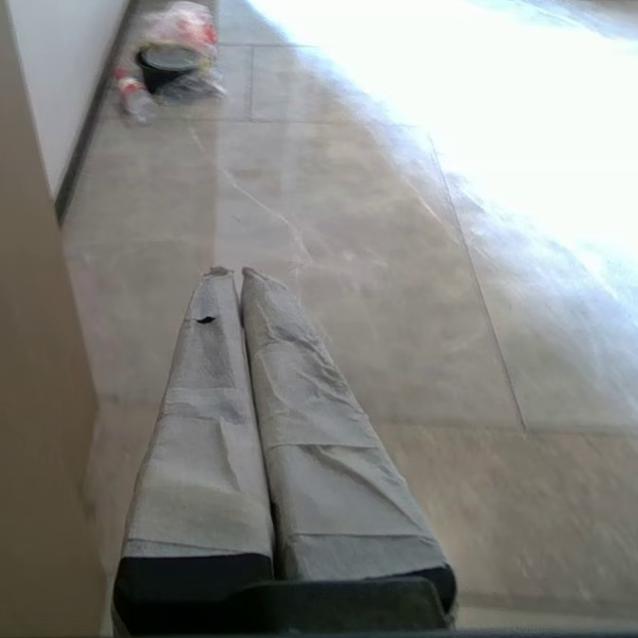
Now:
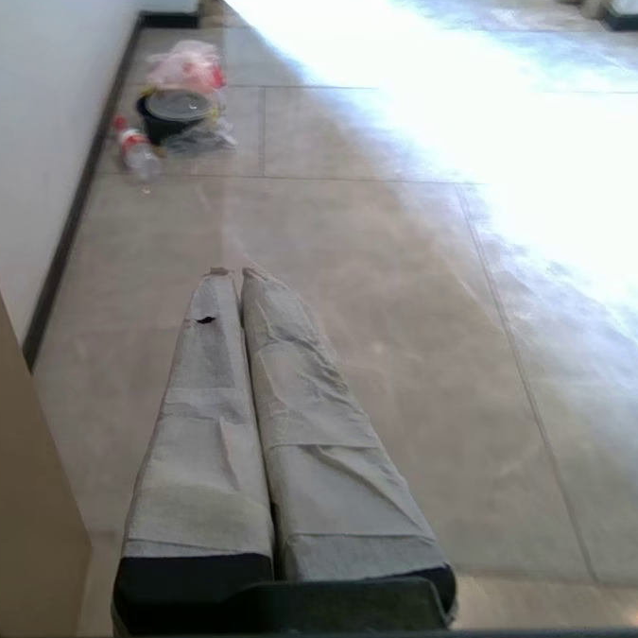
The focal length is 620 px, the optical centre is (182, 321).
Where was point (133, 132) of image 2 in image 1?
[132, 81]
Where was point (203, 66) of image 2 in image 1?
[196, 24]
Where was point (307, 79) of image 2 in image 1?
[292, 39]
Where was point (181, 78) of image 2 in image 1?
[176, 34]
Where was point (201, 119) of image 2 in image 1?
[194, 69]
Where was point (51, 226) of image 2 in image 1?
[60, 154]
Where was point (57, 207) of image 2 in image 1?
[65, 138]
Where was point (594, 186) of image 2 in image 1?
[548, 128]
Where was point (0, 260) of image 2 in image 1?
hidden
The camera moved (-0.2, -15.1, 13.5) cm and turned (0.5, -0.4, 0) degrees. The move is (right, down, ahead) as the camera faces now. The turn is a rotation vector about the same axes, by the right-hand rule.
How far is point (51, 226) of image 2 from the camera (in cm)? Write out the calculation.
Match in image 1: (60, 154)
Lens distortion: small
With the camera's turn undone = (60, 154) rotated by (-0.5, 0.4, 0) degrees = (65, 160)
Shift in y = 160 - 226 = -66 px
Pixels from centre = 160 - 321 = -161 px
Depth = (focal length * move down - pixels from centre * move ahead) / shift = (620 * (-15.1) - (-161) * 13.5) / (-66) = (-9362 - (-2173.5)) / (-66) = -7188.5 / (-66) = 108.9 cm
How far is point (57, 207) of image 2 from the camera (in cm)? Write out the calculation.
Match in image 1: (65, 138)
Lens distortion: small
With the camera's turn undone = (65, 138) rotated by (-0.5, 0.4, 0) degrees = (70, 144)
Shift in y = 144 - 207 = -63 px
Pixels from centre = 144 - 321 = -177 px
Depth = (focal length * move down - pixels from centre * move ahead) / shift = (620 * (-15.1) - (-177) * 13.5) / (-63) = (-9362 - (-2389.5)) / (-63) = -6972.5 / (-63) = 110.7 cm
